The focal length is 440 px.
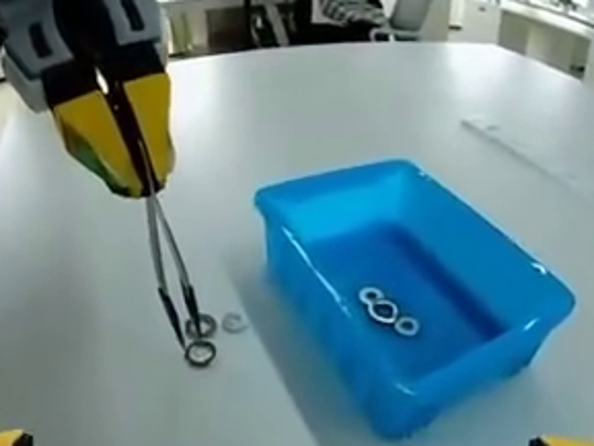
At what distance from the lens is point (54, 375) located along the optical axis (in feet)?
0.684

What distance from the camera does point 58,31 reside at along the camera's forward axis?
0.526 ft

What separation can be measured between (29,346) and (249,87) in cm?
48.8

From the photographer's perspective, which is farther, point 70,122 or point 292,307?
point 292,307

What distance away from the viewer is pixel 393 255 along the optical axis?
301 millimetres

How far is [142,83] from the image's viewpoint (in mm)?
165

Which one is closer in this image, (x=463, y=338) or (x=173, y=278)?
(x=463, y=338)

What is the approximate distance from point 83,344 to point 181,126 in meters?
0.324

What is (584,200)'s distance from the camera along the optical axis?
1.259 feet

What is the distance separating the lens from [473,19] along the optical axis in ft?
9.578

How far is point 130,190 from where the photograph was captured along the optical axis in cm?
15.4

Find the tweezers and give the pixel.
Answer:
(190, 301)

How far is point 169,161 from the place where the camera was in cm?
16.1

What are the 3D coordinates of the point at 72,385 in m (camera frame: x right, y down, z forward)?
(-0.124, 0.088, 0.205)

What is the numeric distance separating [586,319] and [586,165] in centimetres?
29.7

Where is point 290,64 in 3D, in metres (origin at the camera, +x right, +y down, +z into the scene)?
(-0.010, -0.281, 0.735)

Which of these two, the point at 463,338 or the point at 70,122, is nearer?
the point at 70,122

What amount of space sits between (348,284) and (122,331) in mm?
144
